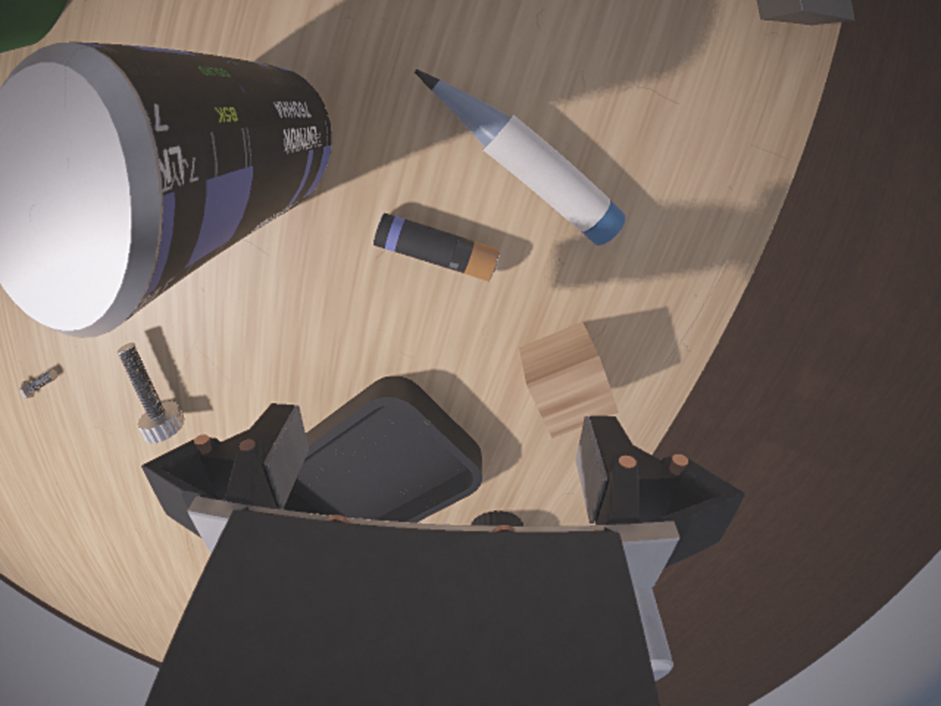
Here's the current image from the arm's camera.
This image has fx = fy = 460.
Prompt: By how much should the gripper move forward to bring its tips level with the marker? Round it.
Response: approx. 0.06 meters

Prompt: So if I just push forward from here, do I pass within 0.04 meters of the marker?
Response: no

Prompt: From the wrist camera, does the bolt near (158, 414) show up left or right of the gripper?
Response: left

